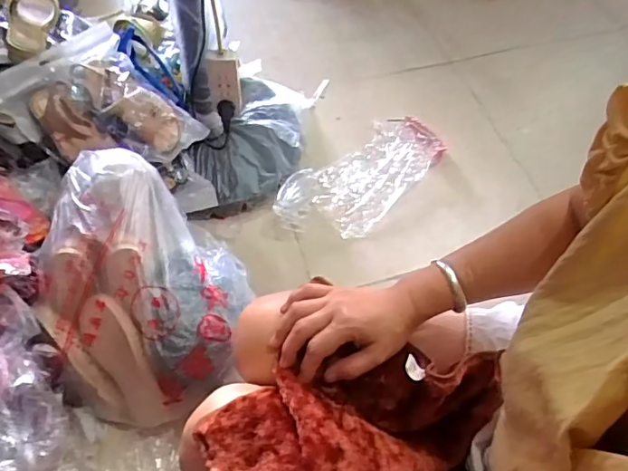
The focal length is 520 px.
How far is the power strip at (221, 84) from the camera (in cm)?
98.0
